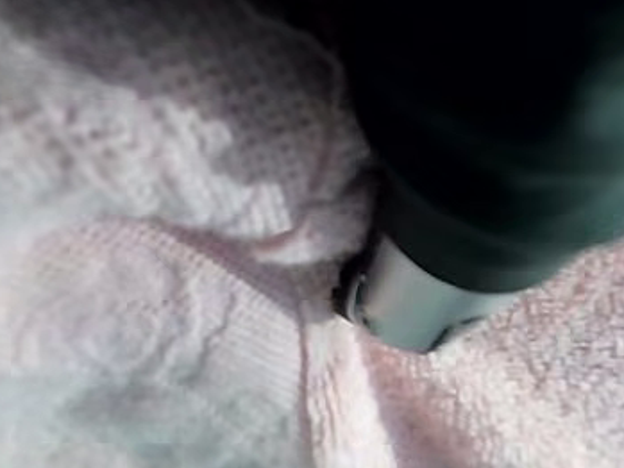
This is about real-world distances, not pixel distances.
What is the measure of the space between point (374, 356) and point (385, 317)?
26 mm

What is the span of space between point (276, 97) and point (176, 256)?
0.105 feet

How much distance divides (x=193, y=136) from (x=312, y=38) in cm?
2.5

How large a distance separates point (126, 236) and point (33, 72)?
0.104 ft

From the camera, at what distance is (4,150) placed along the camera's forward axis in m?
0.092

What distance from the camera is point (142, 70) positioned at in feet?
0.294

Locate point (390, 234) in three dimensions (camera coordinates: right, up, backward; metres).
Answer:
(0.011, 0.000, -0.083)

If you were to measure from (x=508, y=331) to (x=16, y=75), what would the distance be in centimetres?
9.8

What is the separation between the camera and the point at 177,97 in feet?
0.296

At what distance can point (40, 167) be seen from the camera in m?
0.094

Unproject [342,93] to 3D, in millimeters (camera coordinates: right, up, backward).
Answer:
(5, 22, -88)

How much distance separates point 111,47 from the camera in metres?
0.089

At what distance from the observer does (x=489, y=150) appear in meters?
0.072

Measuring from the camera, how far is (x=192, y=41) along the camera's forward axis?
89mm

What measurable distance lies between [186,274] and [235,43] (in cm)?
4.0

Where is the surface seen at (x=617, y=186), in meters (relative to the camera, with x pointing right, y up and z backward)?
(0.037, 0.006, -0.074)

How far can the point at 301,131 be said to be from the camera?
0.089 m

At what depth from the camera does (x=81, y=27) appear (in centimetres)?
8.8
